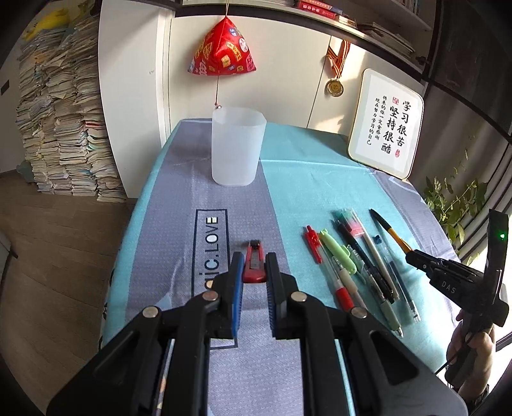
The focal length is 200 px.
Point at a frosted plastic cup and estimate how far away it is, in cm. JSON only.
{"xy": [237, 127], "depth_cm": 21.1}
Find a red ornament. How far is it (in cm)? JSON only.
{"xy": [223, 52], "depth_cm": 35.7}
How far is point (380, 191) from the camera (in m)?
0.338
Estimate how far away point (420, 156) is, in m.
0.691
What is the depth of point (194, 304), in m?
0.067
